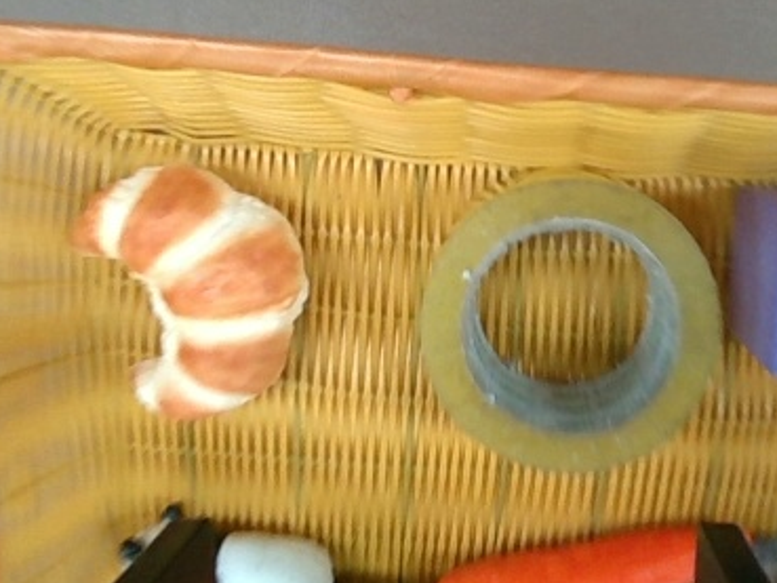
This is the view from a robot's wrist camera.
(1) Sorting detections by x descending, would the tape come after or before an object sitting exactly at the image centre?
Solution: before
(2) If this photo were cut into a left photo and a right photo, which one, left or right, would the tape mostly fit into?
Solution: right
